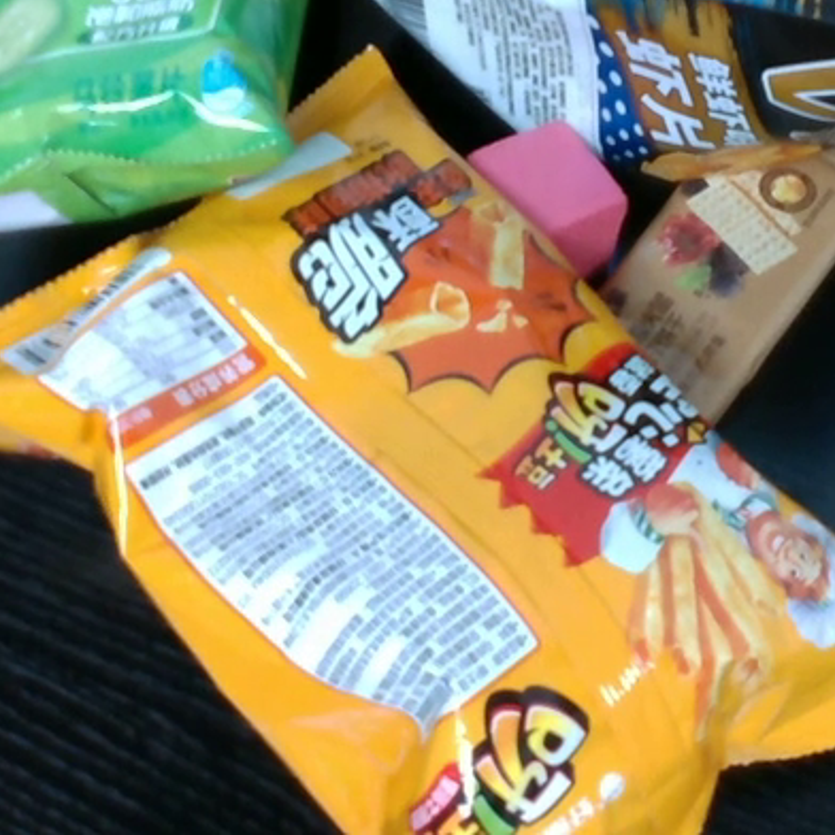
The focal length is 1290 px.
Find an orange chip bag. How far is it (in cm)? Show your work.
Pixel: (403, 495)
Endpoints: (246, 717), (629, 335)
Apparent size = √((629 − 246)² + (717 − 335)²) = 541 px
Actual size ≈ 13.3 cm
Depth = focal length × actual size / apparent size = 1290 × 13.3 / 541 = 31.7 cm
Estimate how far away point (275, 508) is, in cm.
29.8
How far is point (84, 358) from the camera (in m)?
0.316
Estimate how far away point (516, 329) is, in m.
0.332
